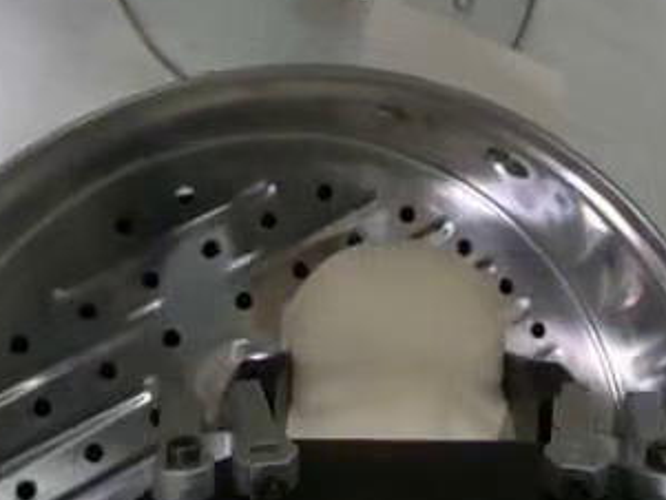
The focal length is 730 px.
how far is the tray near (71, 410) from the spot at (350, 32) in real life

11.2 inches

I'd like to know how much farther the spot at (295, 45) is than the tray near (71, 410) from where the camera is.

6.8 inches

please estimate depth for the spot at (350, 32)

17.5 inches

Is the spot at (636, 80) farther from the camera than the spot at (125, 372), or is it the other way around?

the spot at (636, 80)

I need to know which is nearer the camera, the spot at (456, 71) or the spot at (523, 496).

the spot at (523, 496)

